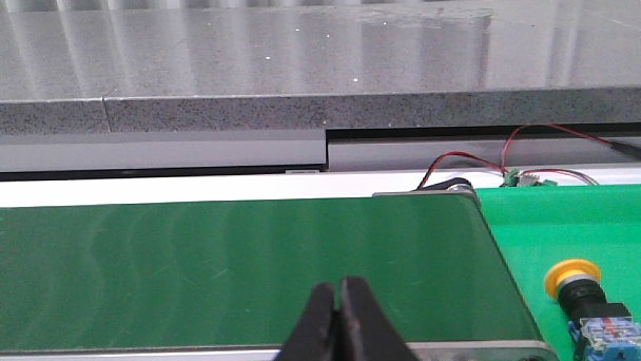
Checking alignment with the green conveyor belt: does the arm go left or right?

Left.

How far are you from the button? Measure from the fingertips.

26.5 cm.

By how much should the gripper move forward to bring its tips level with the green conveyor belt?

17.7 cm.

